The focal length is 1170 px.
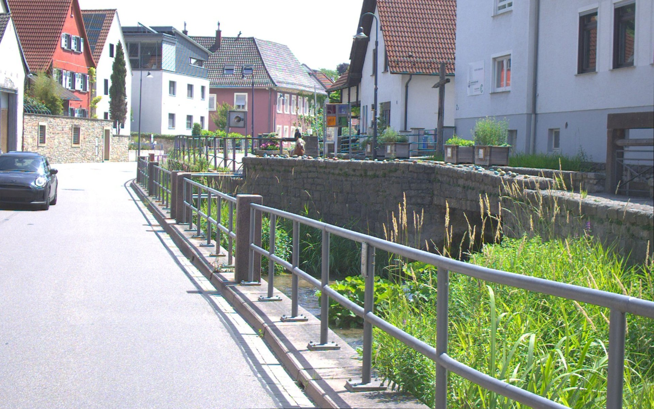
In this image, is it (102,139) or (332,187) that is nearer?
(332,187)

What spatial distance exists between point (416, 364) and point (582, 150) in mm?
28051

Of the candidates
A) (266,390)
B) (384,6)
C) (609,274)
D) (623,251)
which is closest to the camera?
(266,390)

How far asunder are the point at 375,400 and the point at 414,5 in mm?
48090

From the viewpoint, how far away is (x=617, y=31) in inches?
1271

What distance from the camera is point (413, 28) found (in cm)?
5321

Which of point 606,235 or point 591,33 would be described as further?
point 591,33

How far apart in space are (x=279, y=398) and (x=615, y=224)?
7.60 metres

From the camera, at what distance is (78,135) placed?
7325 centimetres

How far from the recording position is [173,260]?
61.6 feet

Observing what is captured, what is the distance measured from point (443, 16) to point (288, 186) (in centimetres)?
3107

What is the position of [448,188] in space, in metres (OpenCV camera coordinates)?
(2.23, -0.21, 21.00)

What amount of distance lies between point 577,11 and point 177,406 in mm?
29842

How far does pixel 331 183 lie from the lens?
2353 cm

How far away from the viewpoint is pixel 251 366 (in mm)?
9294

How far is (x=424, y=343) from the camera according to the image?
762 cm

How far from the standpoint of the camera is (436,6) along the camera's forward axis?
179ft

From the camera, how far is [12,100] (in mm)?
61278

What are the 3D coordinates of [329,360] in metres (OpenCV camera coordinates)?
(0.03, 1.24, 9.08)

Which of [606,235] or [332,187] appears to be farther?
[332,187]

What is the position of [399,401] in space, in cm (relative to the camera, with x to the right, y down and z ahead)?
(48, 128, 750)

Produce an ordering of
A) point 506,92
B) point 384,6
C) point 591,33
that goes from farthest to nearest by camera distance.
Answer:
1. point 384,6
2. point 506,92
3. point 591,33

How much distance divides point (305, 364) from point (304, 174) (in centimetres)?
1557
